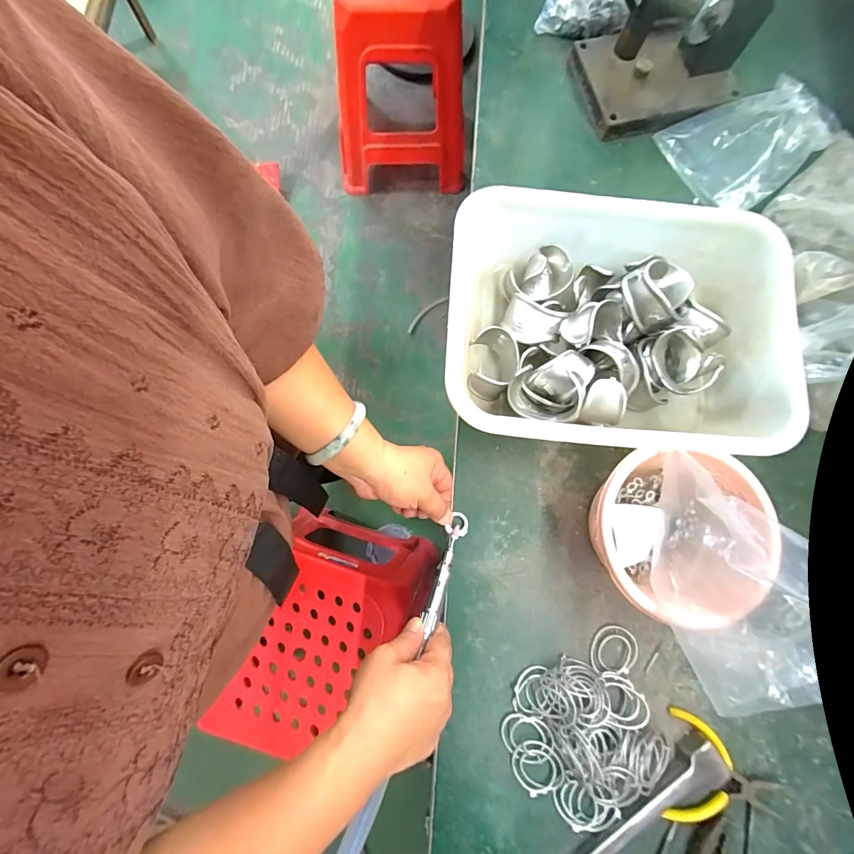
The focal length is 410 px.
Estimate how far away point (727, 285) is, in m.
0.378
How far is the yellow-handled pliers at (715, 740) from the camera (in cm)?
37.0
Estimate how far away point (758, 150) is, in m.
0.460
